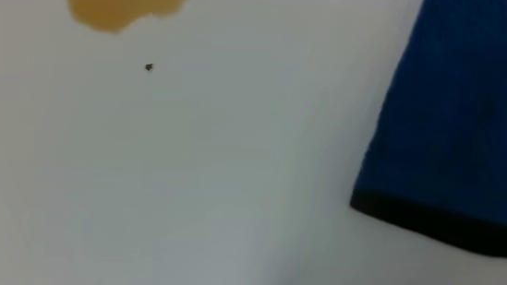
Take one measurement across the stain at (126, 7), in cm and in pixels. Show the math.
Actual size: about 6.2 cm
Edges: (68, 7), (179, 7)
Size in the image = 179 - 68 = 111 px
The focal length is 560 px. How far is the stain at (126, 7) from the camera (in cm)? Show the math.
Distance = focal length * actual size / size in the image = 560 * 6.2 / 111 = 31.3 cm
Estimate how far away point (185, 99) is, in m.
0.301
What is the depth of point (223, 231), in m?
0.290
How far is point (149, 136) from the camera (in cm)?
30.1
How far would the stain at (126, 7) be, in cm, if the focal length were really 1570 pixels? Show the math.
Distance = focal length * actual size / size in the image = 1570 * 6.2 / 111 = 87.7 cm
